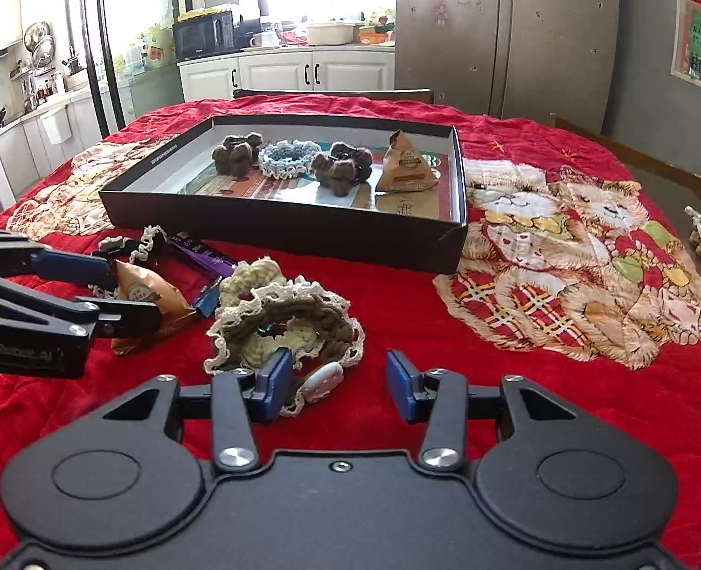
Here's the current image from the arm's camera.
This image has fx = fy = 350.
[request] in the picture how much farther away the surface at (x=578, y=51) is than the surface at (x=372, y=465)
Round it. Don't use digits.
[reply] Eighty-four centimetres.
[request] What depth does the camera see the surface at (x=461, y=76) at? Round it. Don't use digits.
[reply] One hundred thirteen centimetres.
[request] When you look at this picture and think about how far things are from the camera, which would you say is nearer, the surface at (x=241, y=137) or the surface at (x=433, y=277)?
[reply] The surface at (x=433, y=277).
[request] As seen in the photo, which lies farther from the camera: the surface at (x=495, y=182) or the surface at (x=256, y=302)?
[reply] The surface at (x=495, y=182).
[request] What's the straight distance from the surface at (x=241, y=137) over to the surface at (x=256, y=302)? Round it. Don't use digits.
[reply] Twenty-seven centimetres.
